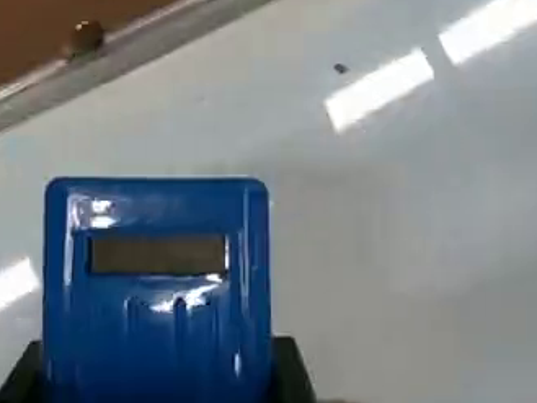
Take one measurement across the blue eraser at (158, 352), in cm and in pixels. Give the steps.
True size ≈ 4.9 cm
Edge pixels: (39, 352), (276, 352)
Size in the image = 276 − 39 = 237 px
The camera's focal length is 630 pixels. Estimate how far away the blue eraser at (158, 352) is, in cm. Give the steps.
Depth = focal length × true size ÷ size in the image = 630 × 4.9 ÷ 237 = 13.0 cm
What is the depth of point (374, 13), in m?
0.229
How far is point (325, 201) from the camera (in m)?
0.223
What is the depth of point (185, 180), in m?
0.135
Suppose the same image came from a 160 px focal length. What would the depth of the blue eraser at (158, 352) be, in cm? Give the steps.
Depth = focal length × true size ÷ size in the image = 160 × 4.9 ÷ 237 = 3.3 cm
